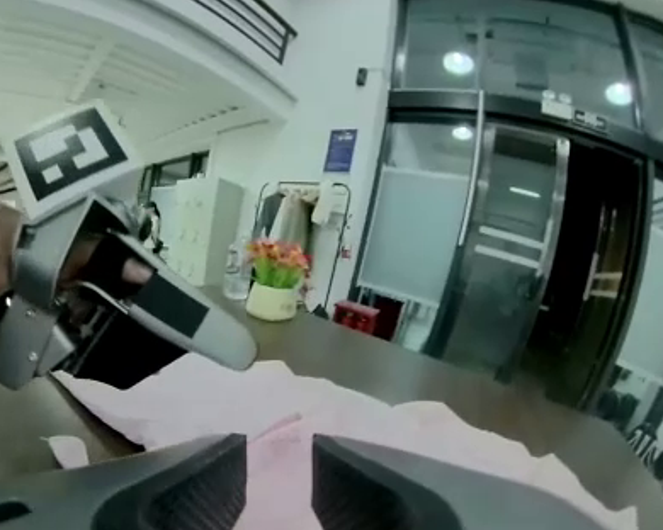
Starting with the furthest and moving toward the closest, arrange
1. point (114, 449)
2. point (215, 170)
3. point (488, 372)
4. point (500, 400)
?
point (215, 170) → point (488, 372) → point (500, 400) → point (114, 449)

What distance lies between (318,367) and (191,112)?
4.258 metres

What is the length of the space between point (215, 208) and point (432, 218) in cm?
232.7

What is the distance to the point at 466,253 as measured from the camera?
7.600 feet

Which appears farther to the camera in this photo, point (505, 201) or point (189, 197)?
point (189, 197)

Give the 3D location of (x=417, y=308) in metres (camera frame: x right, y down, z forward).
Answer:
(0.871, 0.415, 2.570)

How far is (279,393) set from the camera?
0.900 feet

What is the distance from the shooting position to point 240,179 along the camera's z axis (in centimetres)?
319.9

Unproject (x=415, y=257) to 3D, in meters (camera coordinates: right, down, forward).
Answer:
(0.828, -0.086, 2.570)

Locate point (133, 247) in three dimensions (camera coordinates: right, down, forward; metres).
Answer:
(-0.096, -0.013, 0.105)

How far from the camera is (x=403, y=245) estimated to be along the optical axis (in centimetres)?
262.5

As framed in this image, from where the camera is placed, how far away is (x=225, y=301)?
25.59 inches

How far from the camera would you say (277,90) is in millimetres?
2618

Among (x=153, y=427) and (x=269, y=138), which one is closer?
(x=153, y=427)

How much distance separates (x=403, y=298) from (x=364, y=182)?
3.887 ft

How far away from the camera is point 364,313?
6.973 ft

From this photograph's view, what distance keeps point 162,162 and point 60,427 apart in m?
6.129

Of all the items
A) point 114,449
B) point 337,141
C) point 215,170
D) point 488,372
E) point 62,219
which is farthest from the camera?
point 215,170

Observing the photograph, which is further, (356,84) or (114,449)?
(356,84)

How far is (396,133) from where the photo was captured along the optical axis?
270.0 centimetres

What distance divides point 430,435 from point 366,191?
8.288 feet

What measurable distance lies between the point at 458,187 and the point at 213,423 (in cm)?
272.4

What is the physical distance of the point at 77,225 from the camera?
87 mm
